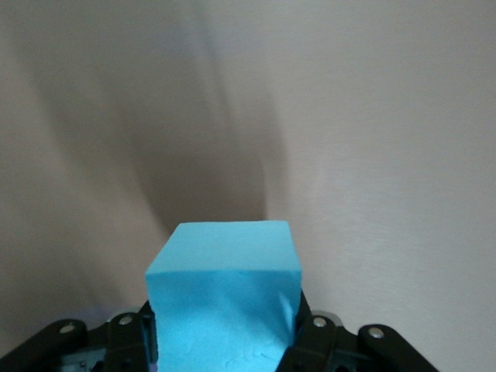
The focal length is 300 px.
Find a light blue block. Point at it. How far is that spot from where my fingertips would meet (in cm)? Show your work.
Where the fingertips would meet: pixel (231, 302), depth ≈ 16.4 cm
Light blue block: pixel (225, 279), depth ≈ 11.7 cm
Forward = object depth - fingertip depth = 11.7 - 16.4 = -4.7 cm
Right of the fingertips ≈ 0.0 cm
Down from the fingertips ≈ -2.7 cm
Straight-line distance = √(forward² + right² + down²) = √((-4.7)² + 0.0² + (-2.7)²) = 5.4 cm
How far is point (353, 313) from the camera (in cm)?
21.9
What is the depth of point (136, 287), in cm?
22.5
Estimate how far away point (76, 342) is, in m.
0.102
